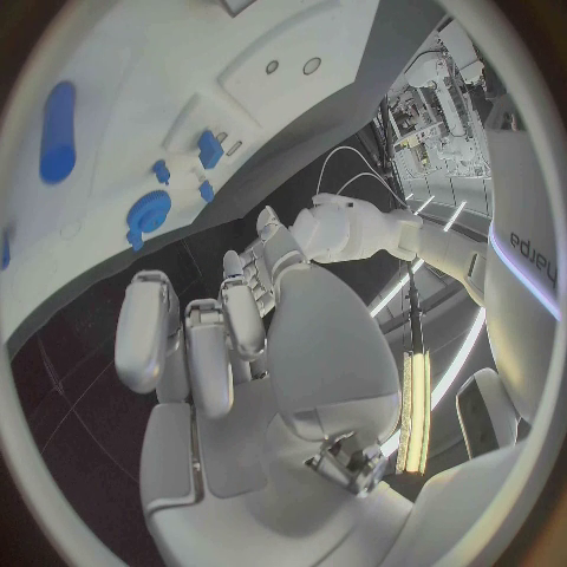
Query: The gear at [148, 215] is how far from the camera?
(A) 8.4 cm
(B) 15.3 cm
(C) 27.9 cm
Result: (B) 15.3 cm
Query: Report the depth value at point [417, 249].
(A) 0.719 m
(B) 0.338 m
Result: (B) 0.338 m
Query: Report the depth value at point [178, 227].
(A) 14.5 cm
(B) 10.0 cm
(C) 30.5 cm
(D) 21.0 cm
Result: (C) 30.5 cm
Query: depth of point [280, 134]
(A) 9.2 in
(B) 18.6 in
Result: (A) 9.2 in
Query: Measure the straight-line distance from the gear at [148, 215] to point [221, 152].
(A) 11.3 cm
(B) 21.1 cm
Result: (A) 11.3 cm
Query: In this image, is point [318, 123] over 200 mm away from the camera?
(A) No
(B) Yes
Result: (B) Yes
